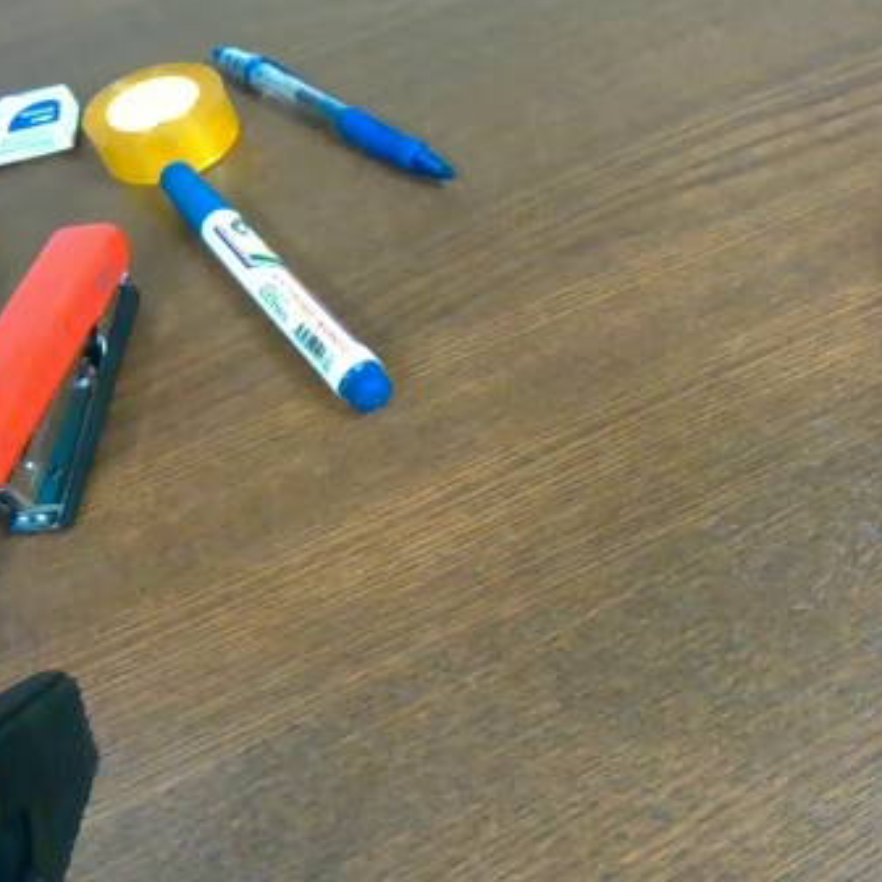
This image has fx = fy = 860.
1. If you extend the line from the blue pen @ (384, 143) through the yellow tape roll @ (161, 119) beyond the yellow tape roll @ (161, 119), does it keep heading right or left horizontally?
Left
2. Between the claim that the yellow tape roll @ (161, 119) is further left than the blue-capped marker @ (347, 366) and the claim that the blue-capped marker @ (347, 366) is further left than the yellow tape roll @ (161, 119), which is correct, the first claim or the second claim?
The first claim
